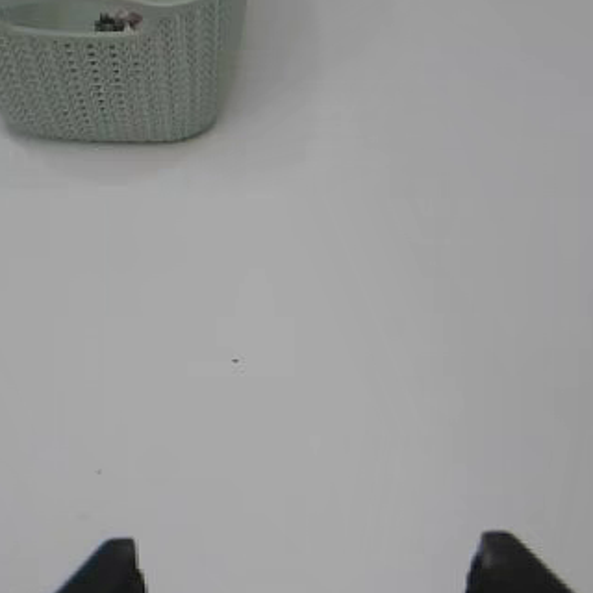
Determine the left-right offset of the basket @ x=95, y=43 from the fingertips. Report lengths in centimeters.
9.2 to the left
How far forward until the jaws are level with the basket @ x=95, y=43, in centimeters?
36.9
